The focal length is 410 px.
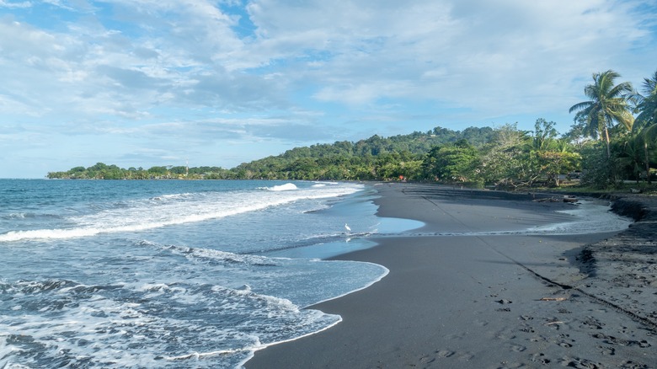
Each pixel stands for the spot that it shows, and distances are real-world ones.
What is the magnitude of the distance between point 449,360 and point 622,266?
5.03 meters

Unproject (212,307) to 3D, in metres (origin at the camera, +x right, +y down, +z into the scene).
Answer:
(-1.68, 1.78, 5.91)

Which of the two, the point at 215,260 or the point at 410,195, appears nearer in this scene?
the point at 215,260

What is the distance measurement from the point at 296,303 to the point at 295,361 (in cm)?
197

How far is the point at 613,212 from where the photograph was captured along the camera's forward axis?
1855 centimetres

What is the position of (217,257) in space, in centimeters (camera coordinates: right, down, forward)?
(-261, 172, 959)

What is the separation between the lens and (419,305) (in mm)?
5648

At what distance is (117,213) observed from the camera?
2080cm

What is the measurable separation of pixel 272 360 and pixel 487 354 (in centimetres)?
210

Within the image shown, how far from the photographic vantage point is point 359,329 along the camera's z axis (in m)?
4.80

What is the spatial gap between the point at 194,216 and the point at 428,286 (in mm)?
14291

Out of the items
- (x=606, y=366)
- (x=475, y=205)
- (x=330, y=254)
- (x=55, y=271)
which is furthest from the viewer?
(x=475, y=205)

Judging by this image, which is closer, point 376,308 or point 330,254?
point 376,308

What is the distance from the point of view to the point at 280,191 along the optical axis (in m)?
52.2

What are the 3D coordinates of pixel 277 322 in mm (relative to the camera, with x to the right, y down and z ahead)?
(-648, 1752, 5176)

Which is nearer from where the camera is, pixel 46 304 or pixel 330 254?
pixel 46 304

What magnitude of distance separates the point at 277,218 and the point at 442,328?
14024mm

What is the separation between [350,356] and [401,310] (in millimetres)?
1597

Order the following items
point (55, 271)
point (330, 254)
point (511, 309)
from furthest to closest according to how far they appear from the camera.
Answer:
point (330, 254)
point (55, 271)
point (511, 309)

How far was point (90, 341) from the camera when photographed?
184 inches

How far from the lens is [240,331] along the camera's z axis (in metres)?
4.90

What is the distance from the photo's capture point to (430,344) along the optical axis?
4.24 m

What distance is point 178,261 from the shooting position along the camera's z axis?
918 cm
